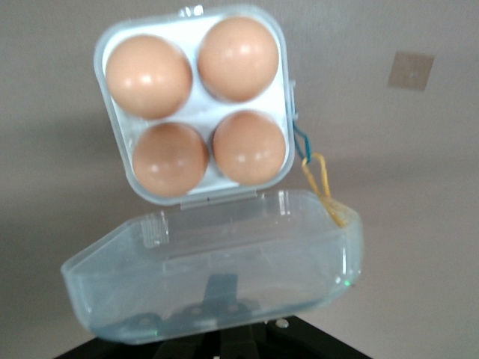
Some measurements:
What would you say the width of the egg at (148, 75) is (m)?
0.041 m
